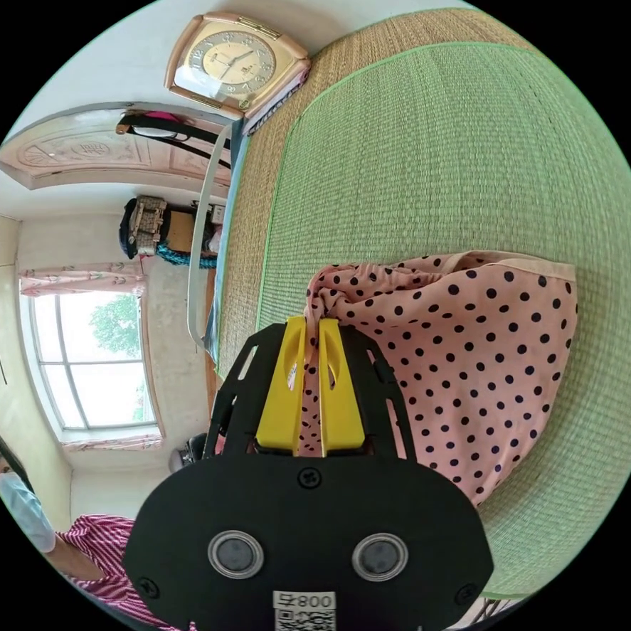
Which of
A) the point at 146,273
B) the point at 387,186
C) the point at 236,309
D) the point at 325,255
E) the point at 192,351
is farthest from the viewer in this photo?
the point at 192,351

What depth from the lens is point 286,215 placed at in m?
0.342

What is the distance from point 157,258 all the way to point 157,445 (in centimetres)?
273.9

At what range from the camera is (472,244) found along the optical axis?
13.2cm

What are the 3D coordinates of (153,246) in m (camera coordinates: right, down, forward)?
(-1.471, -0.655, 1.397)

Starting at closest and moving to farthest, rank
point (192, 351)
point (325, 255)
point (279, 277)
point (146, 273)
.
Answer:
point (325, 255), point (279, 277), point (146, 273), point (192, 351)

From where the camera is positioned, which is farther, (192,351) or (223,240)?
(192,351)

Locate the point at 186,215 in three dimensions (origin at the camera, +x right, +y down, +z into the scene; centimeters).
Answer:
(-126.2, -100.8, 159.4)

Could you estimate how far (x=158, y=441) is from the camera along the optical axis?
206.1 centimetres

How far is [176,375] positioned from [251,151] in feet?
9.393

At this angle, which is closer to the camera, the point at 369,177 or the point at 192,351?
the point at 369,177

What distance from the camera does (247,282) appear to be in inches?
18.38

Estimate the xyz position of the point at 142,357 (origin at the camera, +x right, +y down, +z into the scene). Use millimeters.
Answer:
(-2340, 539, 2038)

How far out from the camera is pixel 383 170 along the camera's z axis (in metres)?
0.190

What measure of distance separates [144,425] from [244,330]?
352.5 centimetres

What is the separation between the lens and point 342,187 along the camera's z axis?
239mm

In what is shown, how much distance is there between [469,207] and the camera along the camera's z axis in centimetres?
12.8

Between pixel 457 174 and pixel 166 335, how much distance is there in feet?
9.614

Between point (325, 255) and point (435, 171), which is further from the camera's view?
point (325, 255)

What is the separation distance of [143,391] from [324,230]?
3450 millimetres

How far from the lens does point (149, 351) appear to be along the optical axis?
203.6 cm

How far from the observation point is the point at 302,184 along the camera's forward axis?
30.5 cm

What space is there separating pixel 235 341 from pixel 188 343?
2.398 m
